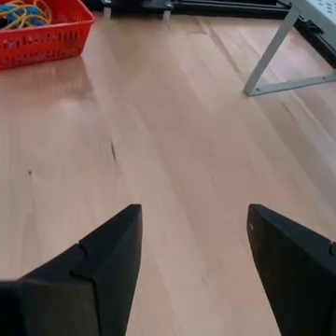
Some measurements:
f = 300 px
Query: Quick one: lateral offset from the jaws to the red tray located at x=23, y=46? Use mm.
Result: 184 millimeters to the left.
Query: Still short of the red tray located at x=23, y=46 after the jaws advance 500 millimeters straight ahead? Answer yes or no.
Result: No.
